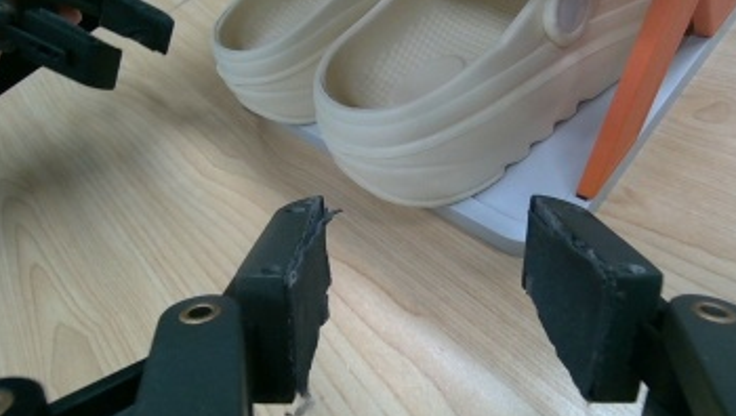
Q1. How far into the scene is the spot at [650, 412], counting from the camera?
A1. The spot at [650, 412] sits about 2.6 in away.

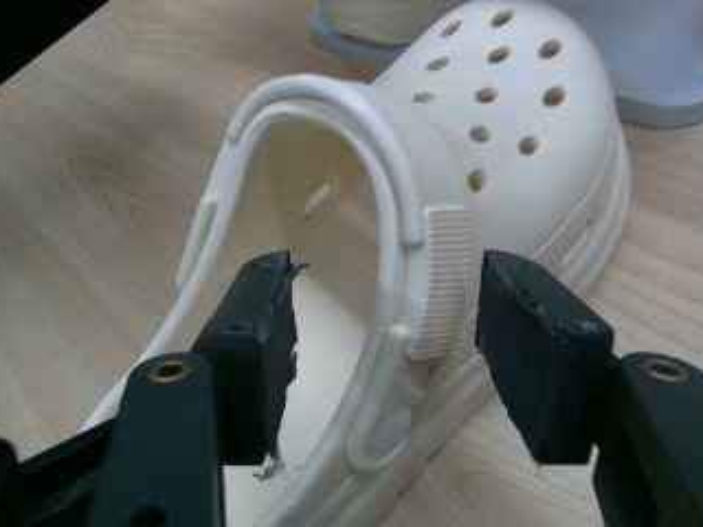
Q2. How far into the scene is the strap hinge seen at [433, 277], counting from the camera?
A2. The strap hinge seen at [433, 277] sits about 4.9 in away.

